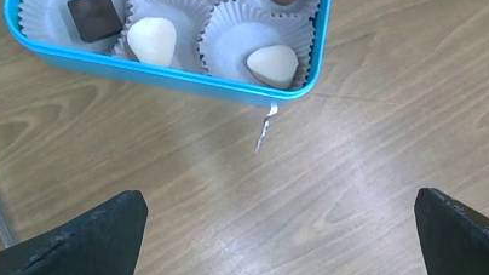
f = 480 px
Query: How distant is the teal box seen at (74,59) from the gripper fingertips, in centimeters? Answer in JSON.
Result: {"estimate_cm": 18.1}
